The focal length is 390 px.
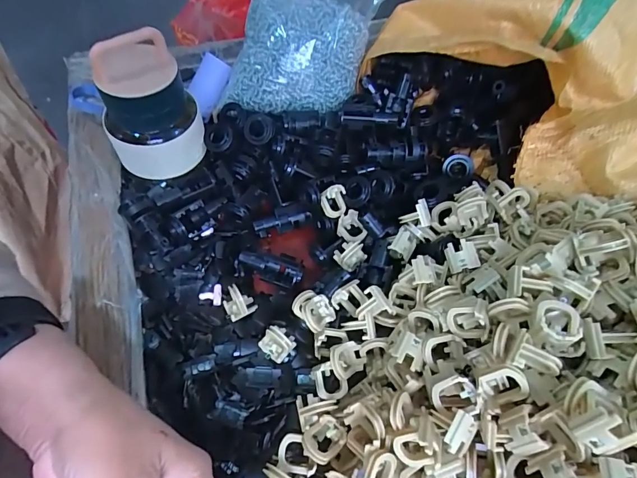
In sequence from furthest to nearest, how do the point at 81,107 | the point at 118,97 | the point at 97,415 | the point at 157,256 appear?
the point at 81,107 > the point at 157,256 > the point at 118,97 > the point at 97,415

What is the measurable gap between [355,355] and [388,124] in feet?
0.673

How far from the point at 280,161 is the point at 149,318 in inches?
6.73

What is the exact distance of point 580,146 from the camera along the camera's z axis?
33.1 cm

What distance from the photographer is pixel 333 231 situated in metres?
0.335

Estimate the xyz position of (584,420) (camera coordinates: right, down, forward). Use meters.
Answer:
(0.118, 0.081, 0.174)

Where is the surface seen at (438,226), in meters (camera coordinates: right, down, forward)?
(0.094, -0.010, 0.303)

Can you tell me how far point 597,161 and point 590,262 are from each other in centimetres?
12.9

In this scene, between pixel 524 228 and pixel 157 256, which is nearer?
pixel 524 228

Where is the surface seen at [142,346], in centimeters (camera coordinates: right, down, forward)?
(-12.7, 7.8, 28.1)

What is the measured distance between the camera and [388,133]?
35.7 centimetres

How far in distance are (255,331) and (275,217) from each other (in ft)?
0.329

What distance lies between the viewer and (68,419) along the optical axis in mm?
185

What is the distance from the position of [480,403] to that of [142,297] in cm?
24.9

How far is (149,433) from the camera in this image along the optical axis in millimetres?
190

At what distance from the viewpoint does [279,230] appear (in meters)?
0.346

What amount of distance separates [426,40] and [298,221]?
19.0cm

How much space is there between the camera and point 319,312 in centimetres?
28.4

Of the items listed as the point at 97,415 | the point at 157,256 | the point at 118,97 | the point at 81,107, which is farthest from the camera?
the point at 81,107

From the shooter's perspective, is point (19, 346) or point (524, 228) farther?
point (524, 228)

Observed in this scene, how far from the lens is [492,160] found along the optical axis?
1.311 feet

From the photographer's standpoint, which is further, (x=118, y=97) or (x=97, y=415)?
(x=118, y=97)

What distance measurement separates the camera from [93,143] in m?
0.368
